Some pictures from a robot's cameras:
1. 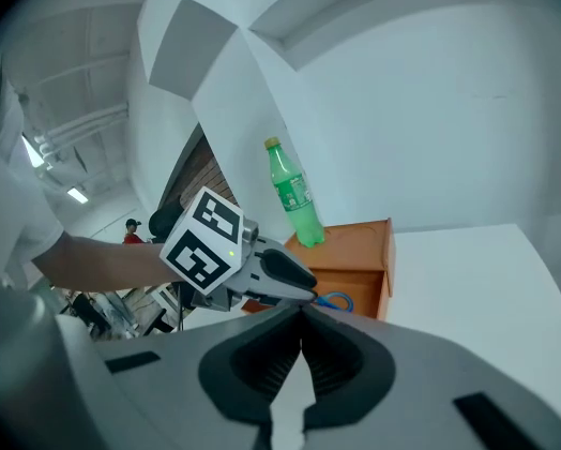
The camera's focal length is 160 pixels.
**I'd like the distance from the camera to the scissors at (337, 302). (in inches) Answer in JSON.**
{"result_in": 10.1}

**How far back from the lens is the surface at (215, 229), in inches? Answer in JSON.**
{"result_in": 5.8}

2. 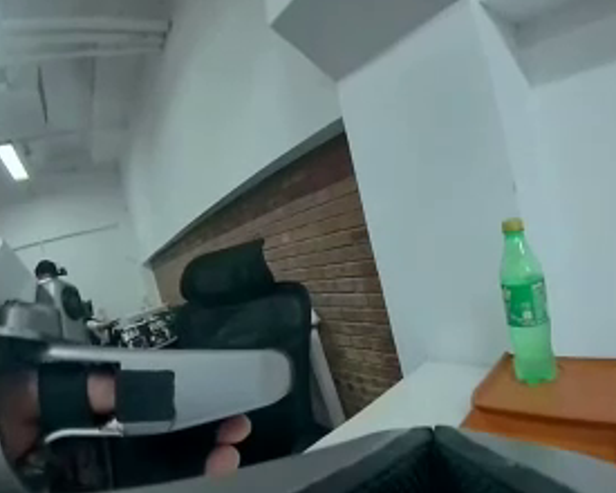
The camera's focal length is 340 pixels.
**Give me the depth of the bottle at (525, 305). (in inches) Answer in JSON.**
{"result_in": 14.3}

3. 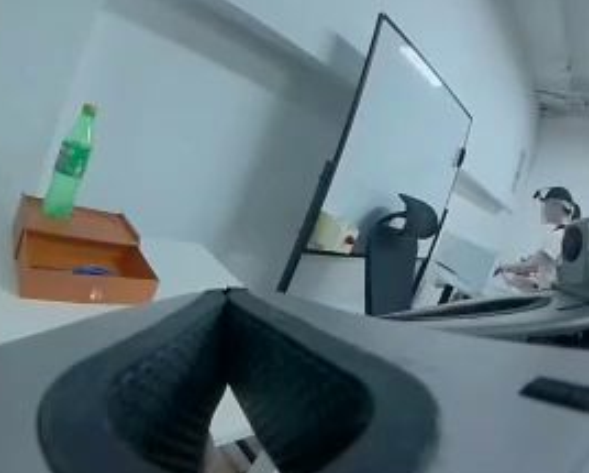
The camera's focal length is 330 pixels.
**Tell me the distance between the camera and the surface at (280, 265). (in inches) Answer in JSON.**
{"result_in": 63.5}

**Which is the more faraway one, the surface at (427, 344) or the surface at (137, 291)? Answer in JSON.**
{"result": "surface at (137, 291)"}

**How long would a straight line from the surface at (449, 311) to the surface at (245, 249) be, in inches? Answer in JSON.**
{"result_in": 49.7}

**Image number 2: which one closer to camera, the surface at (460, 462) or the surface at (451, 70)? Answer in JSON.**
{"result": "surface at (460, 462)"}

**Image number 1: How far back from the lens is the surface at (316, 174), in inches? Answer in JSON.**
{"result_in": 18.6}

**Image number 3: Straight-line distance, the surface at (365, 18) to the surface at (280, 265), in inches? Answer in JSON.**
{"result_in": 45.2}

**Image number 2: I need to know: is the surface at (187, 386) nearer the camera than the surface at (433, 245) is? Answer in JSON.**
{"result": true}

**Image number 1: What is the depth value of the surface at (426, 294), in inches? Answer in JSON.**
{"result_in": 7.2}

